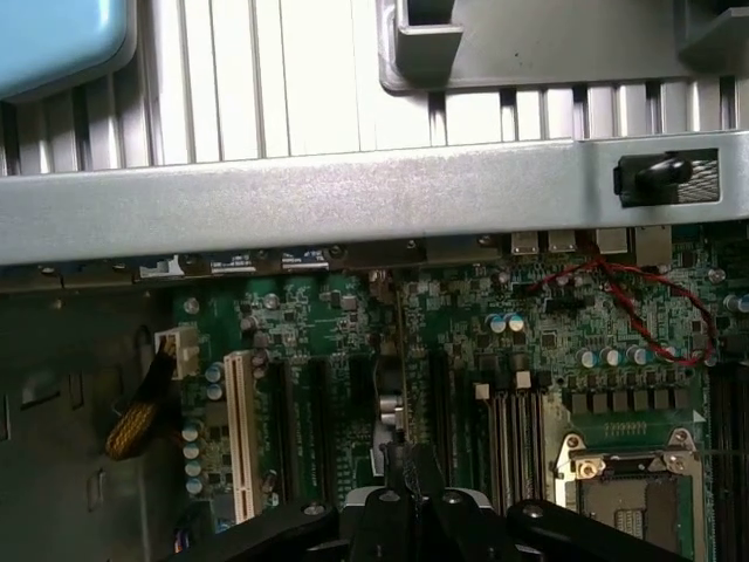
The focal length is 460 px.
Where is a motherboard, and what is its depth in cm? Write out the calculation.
Position in the image: (506, 362)
Endpoints: (182, 415), (731, 392)
Span in pixels = √((731 - 182)² + (415 - 392)²) = 549 px
True span ≈ 28.5 cm
Depth = focal length · true span / span in pixels = 460 · 28.5 / 549 = 23.9 cm
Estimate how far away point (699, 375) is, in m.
0.236
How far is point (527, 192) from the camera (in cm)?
8.5
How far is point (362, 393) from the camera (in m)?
0.237
